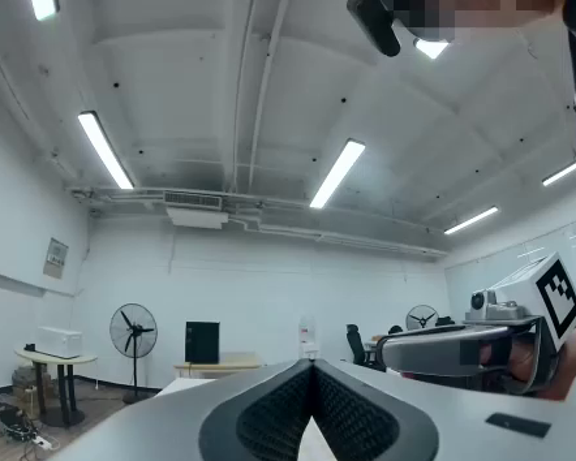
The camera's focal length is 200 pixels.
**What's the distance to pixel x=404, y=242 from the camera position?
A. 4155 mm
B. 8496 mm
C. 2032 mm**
A

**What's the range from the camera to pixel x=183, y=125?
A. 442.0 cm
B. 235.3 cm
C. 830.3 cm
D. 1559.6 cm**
B

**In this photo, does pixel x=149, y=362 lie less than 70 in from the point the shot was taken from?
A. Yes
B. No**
B

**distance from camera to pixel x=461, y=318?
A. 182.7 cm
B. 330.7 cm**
B

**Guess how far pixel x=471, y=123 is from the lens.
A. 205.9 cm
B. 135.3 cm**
A

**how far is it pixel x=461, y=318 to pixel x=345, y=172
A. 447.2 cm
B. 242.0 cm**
A

